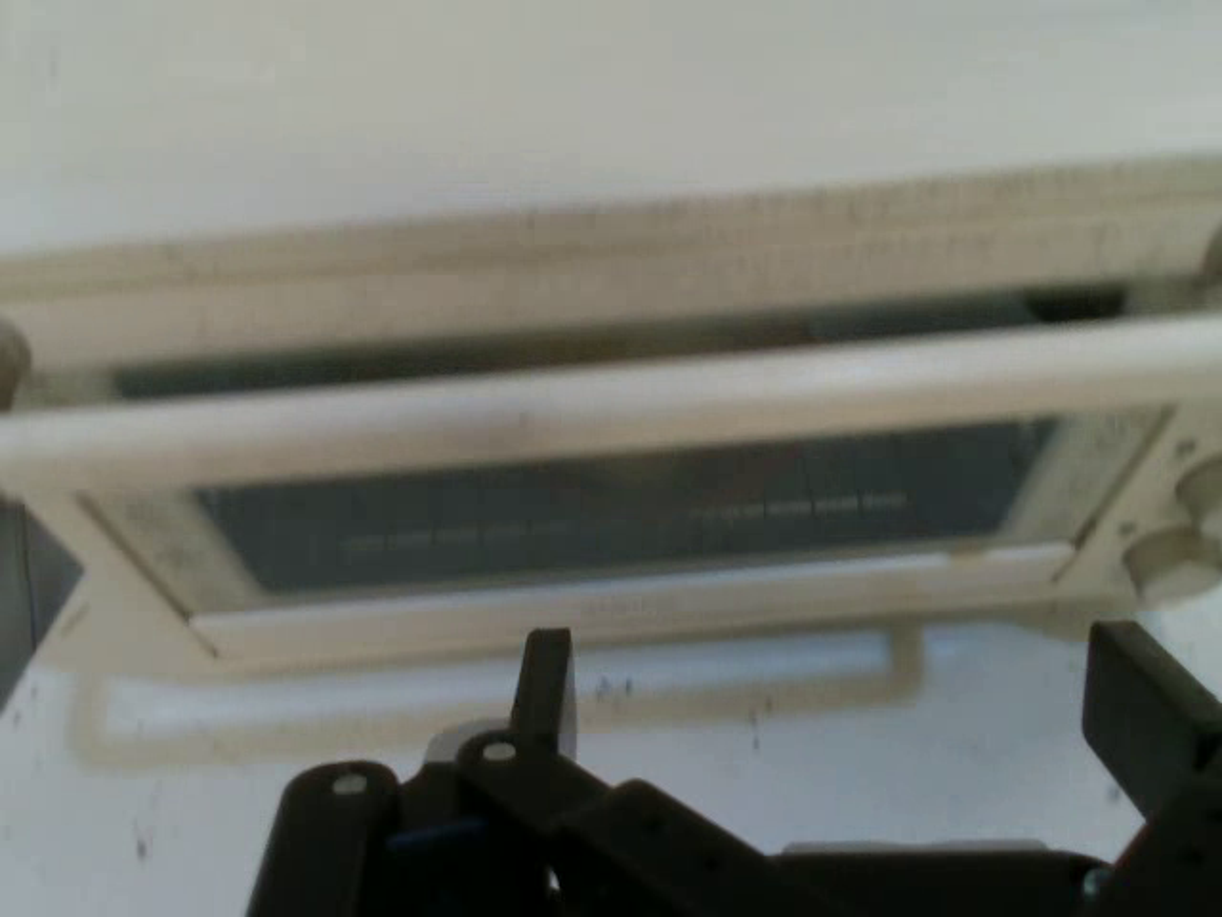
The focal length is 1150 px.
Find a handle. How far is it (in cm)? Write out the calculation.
Position in the image: (1156, 362)
Endpoints: (608, 367), (615, 451)
Size in the image = sqrt((615 - 608)^2 + (451 - 367)^2) = 84 px
Actual size: about 2.5 cm
Distance from the camera = focal length * actual size / size in the image = 1150 * 2.5 / 84 = 34.2 cm
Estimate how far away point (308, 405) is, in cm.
33.0
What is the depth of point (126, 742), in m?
0.548
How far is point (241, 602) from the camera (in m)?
0.486
